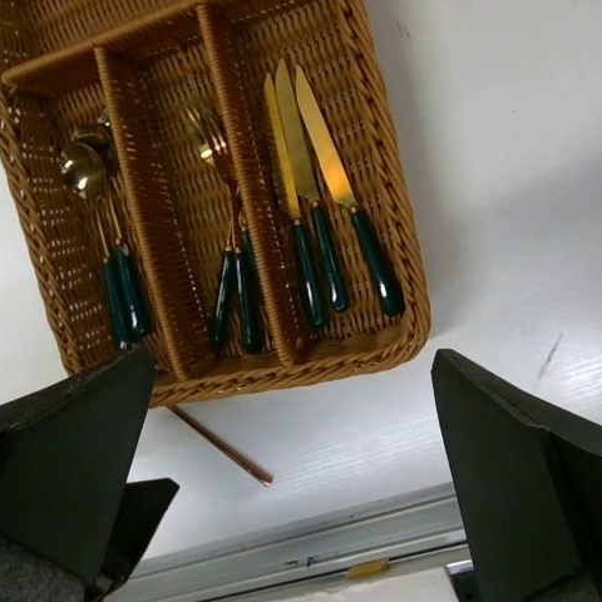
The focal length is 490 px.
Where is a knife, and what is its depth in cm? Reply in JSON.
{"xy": [383, 279], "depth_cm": 36.3}
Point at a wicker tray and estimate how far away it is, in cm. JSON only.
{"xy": [57, 62], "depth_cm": 35.7}
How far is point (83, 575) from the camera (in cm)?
10.6
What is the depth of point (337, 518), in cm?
43.0
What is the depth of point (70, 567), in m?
0.101
